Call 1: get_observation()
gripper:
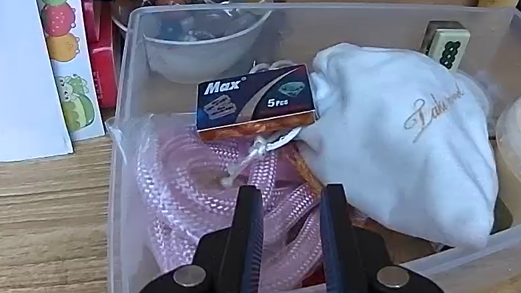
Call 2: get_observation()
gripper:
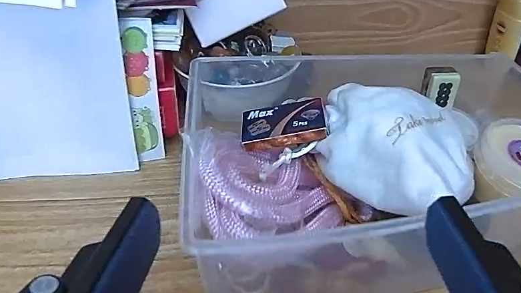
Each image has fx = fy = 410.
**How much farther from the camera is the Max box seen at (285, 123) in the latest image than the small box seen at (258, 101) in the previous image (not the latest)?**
0.063 metres

